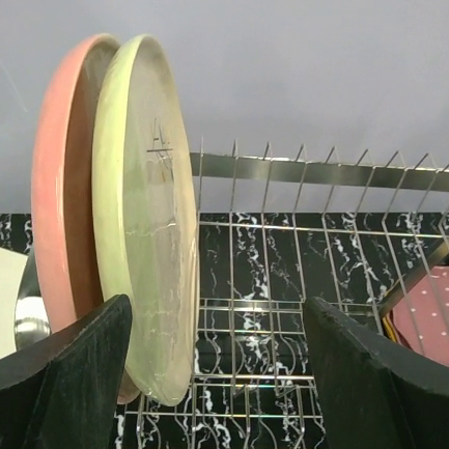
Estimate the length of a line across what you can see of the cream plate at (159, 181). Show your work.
Physical size ≈ 17.3 cm
Edges: (134, 39), (156, 399)
Apparent size = √((156 − 134)² + (399 − 39)²) = 361 px
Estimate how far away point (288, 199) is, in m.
0.80
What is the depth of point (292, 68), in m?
0.56
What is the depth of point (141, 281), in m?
0.17
